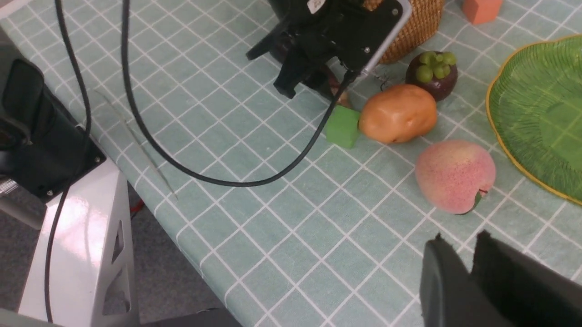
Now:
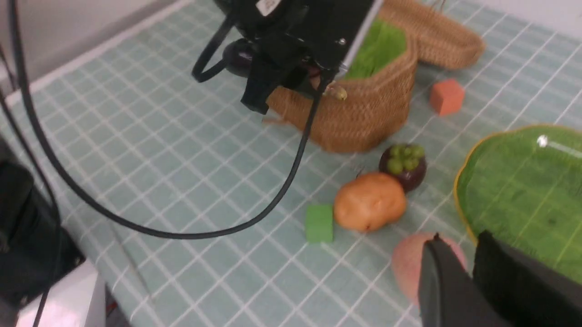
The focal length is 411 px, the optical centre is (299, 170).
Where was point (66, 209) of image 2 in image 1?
[83, 111]
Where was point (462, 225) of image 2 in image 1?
[492, 134]
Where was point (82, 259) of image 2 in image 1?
[103, 158]
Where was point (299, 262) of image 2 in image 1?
[319, 168]
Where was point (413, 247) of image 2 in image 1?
[440, 154]
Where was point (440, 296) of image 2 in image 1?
on the gripper
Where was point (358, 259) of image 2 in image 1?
[380, 166]
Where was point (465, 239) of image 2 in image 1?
[494, 148]
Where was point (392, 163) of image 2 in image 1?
[421, 71]
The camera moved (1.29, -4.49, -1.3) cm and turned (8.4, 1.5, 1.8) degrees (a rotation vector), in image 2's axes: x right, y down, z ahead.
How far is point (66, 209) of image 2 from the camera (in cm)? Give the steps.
Same point in image 1: (83, 111)
Lens distortion: small
With the camera's turn undone = (83, 111) rotated by (-8.4, -1.5, -1.8) degrees = (70, 178)
Disparity in y = 178 − 209 = -31 px
Pixels from centre = 178 − 170 = 8 px
Depth = (focal length × move down − pixels from centre × move ahead) ÷ disparity = (411 × (-4.49) − 8 × (-1.3)) ÷ (-31) = (-1845.39 − (-10.4)) ÷ (-31) = -1834.99 ÷ (-31) = 59.2 cm
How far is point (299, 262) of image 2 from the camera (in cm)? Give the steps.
Same point in image 1: (319, 168)
Lens distortion: small
With the camera's turn undone = (319, 168) rotated by (-8.4, -1.5, -1.8) degrees = (309, 228)
Disparity in y = 228 − 262 = -34 px
Pixels from centre = 228 − 170 = 58 px
Depth = (focal length × move down − pixels from centre × move ahead) ÷ disparity = (411 × (-4.49) − 58 × (-1.3)) ÷ (-34) = (-1845.39 − (-75.4)) ÷ (-34) = -1769.99 ÷ (-34) = 52.1 cm
